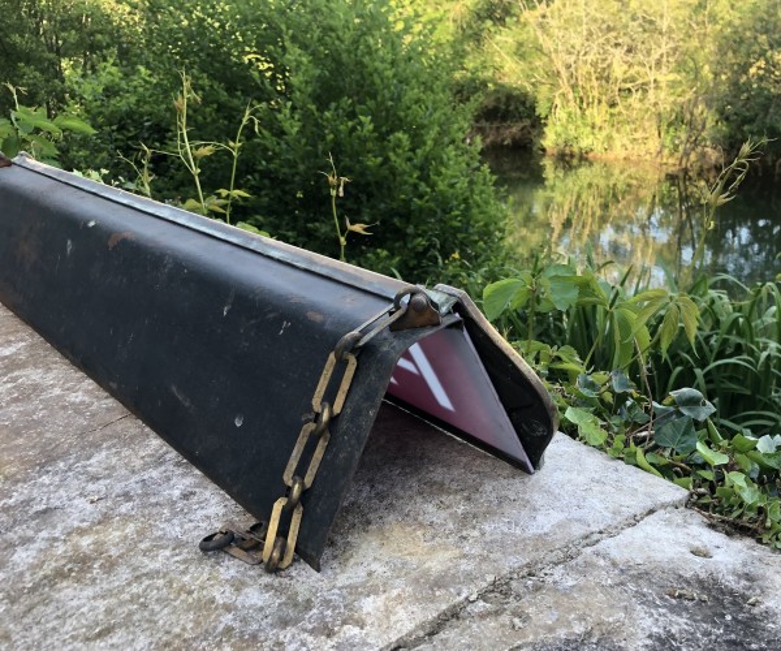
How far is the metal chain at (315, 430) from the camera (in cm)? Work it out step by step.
Opposite edges: (425, 291), (241, 559)
Real size ≈ 19.1 cm
Size in the image = √((425 - 241)² + (559 - 291)²) = 325 px
Focal length ≈ 720 px
Depth = focal length · real size / size in the image = 720 · 19.1 / 325 = 42.3 cm
